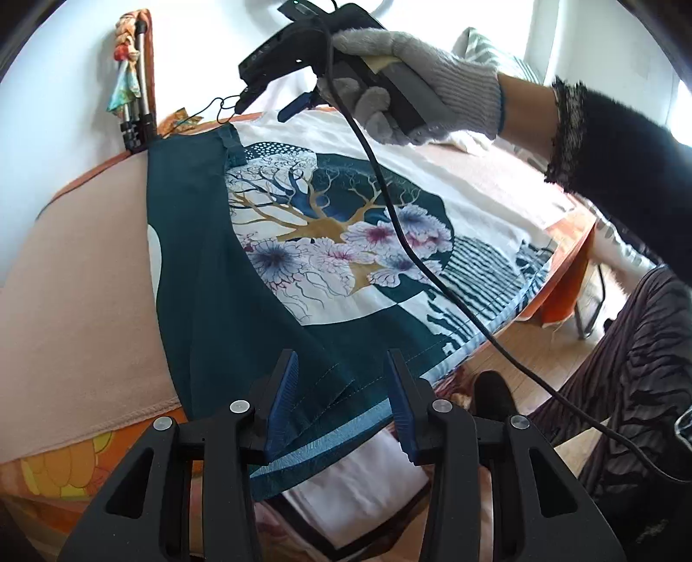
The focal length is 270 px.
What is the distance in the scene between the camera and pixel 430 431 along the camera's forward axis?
67 millimetres

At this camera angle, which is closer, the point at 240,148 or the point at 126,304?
the point at 126,304

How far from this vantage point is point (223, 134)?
0.378m

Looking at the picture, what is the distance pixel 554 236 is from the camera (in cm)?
29.4

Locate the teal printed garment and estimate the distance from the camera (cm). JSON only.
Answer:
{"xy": [303, 242], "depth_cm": 20.9}

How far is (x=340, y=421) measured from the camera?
127 mm

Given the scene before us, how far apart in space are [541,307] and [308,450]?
2.796 ft

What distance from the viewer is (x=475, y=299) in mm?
187

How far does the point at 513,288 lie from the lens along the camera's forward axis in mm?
204

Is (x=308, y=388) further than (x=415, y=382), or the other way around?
(x=308, y=388)

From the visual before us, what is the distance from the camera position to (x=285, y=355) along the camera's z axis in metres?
0.115

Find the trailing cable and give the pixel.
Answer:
(389, 208)

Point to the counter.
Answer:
(78,260)

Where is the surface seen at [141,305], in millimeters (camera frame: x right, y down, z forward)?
(-149, 14, 157)

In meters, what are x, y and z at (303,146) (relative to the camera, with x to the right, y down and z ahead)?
(-0.055, -0.207, 0.349)

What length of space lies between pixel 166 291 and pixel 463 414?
7.72 inches

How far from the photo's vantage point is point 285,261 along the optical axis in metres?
0.194

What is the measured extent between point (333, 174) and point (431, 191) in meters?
0.119

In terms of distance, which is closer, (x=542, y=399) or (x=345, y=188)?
(x=345, y=188)

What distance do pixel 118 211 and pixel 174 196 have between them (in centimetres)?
9.1
